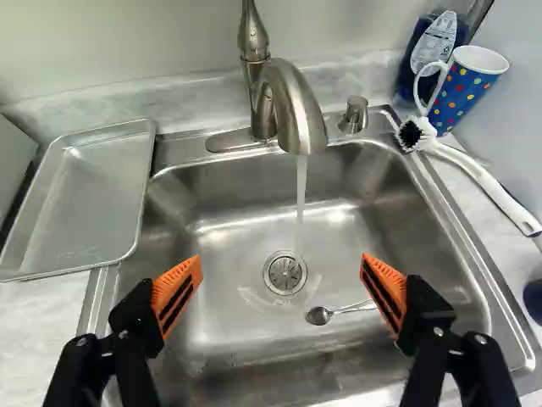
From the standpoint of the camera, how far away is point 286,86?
0.195 meters

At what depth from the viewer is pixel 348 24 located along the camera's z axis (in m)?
0.375

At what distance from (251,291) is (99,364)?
41.7 cm

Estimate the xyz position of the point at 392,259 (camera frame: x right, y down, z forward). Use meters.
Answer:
(0.265, 0.113, 0.475)

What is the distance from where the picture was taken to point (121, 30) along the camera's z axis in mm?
328

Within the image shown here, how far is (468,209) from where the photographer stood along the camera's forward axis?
349 millimetres

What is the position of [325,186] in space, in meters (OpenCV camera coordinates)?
(0.120, -0.067, 0.528)

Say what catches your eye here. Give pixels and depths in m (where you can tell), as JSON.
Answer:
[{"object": "white-handled brush", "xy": [474, 171], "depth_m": 0.364}, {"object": "brushed-metal faucet", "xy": [292, 102], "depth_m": 0.192}, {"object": "rectangular metal tray", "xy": [85, 203], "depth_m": 0.368}, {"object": "drain", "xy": [285, 273], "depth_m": 0.519}, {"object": "clear label", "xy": [434, 44]}, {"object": "stainless-steel sink", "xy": [254, 343], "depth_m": 0.445}]

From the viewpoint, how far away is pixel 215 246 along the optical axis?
539mm

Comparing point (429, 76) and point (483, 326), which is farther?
point (429, 76)

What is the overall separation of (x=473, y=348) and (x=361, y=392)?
25.6 cm

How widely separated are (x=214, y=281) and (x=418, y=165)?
0.523 meters

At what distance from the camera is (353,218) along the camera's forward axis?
1.826ft

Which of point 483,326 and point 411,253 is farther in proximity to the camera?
point 411,253

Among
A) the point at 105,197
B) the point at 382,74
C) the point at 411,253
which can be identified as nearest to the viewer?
the point at 105,197

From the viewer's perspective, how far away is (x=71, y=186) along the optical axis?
0.387m

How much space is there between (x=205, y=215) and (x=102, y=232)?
0.226m

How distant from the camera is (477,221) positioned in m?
0.337
